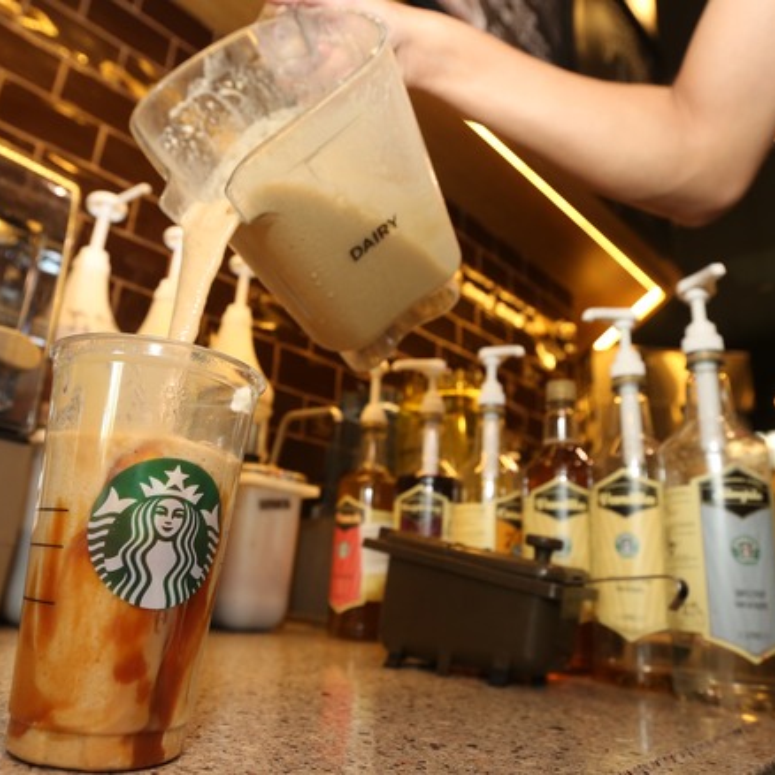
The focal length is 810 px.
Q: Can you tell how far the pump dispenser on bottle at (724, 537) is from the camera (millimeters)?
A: 575
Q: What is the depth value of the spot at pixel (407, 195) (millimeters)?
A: 483
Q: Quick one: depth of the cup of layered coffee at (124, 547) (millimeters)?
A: 316
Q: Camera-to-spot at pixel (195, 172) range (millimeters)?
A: 470
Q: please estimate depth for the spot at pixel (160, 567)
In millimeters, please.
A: 319
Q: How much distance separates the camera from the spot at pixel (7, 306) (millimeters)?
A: 679
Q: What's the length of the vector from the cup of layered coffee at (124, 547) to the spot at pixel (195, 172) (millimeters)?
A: 242
